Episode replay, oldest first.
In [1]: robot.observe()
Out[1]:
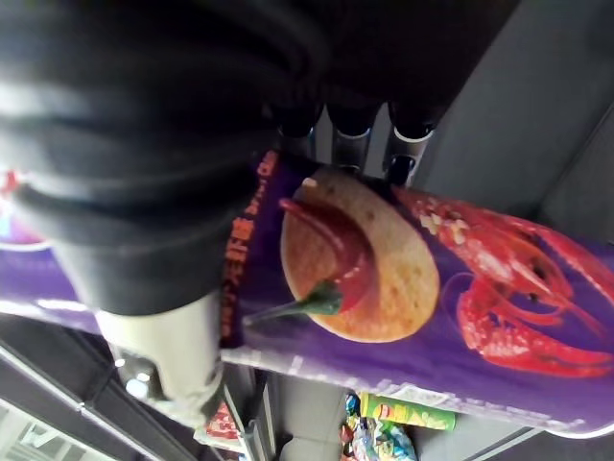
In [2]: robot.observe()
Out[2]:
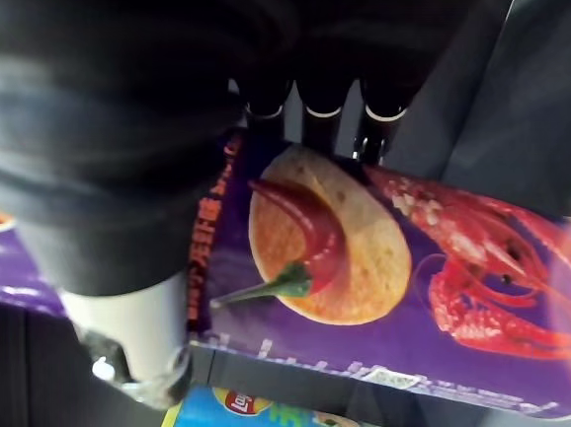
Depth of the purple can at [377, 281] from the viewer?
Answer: ~9.0 centimeters
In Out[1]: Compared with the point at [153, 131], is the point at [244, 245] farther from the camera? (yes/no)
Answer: yes
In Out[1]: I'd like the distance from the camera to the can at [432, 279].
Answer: ~9.5 centimeters
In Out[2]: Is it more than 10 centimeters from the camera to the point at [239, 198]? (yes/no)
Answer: no
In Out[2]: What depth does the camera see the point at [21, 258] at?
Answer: ~7.7 centimeters
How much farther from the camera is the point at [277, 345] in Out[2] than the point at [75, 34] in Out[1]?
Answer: 4.8 centimeters
